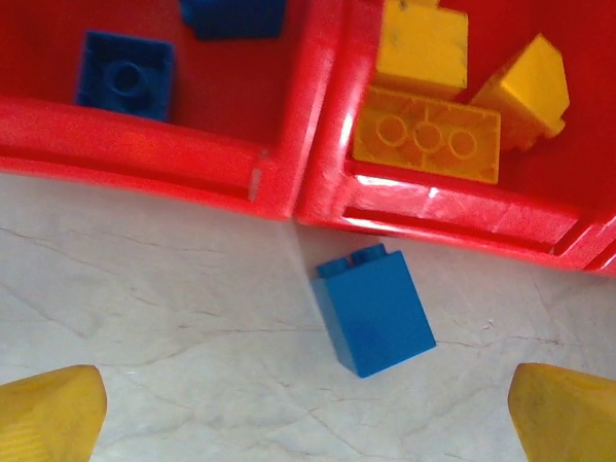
[request] What depth would a depth sensor at the camera report for pixel column 296, row 289?
[reply] 17 centimetres.
[request] Please compute the straight-line distance between pixel column 107, row 370 and pixel column 296, row 289.
[reply] 8 centimetres.
[request] Between pixel column 506, row 138 and pixel column 53, row 399, which is at greater depth?
[reply] Pixel column 506, row 138.
[request] For the log: distance between pixel column 70, row 190 and pixel column 37, row 278?
[reply] 4 centimetres.
[request] Is the camera more than 12 centimetres away from pixel column 612, row 338?
[reply] Yep.
[request] Give the depth of pixel column 70, row 190 relative to the camera.
[reply] 16 centimetres.
